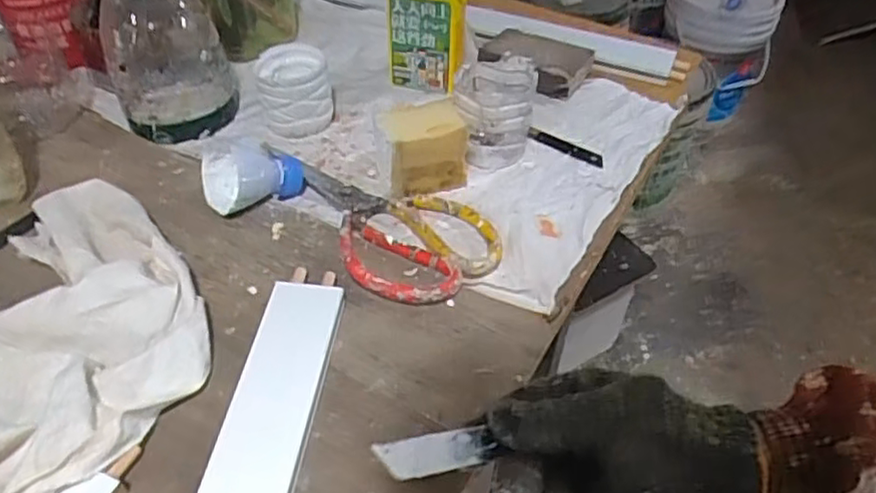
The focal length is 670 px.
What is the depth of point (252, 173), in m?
0.49
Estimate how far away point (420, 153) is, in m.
0.52
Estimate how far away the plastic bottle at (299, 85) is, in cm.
59.6
